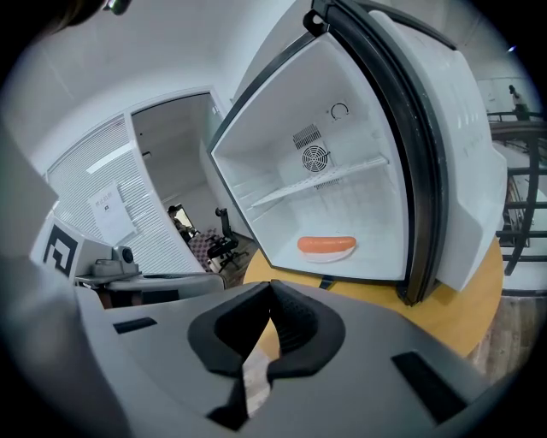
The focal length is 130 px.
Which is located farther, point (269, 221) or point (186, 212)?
point (186, 212)

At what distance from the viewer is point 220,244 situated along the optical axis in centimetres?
231.3

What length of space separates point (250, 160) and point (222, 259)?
7.810 ft

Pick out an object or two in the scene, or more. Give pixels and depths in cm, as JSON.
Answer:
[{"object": "sausage", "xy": [326, 245], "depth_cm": 34.2}]

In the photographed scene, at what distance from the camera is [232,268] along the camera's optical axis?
7.239 ft

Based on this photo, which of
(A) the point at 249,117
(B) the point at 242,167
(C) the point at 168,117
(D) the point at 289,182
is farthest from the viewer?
(C) the point at 168,117

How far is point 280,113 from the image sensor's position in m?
0.26

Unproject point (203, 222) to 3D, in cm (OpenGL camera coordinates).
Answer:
(-181.4, -15.3, -315.7)

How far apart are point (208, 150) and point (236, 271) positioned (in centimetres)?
209.1

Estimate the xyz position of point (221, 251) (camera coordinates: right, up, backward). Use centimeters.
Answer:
(-94.7, -64.7, -225.8)

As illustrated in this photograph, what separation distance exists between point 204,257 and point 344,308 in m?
2.85

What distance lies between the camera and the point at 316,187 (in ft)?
1.41

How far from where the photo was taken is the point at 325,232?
17.80 inches

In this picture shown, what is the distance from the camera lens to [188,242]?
89.65 inches

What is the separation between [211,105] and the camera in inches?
44.82

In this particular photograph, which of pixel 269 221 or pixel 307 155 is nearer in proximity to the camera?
pixel 307 155

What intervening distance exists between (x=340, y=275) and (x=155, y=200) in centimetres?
128.5

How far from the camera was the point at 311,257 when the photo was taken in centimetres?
36.0
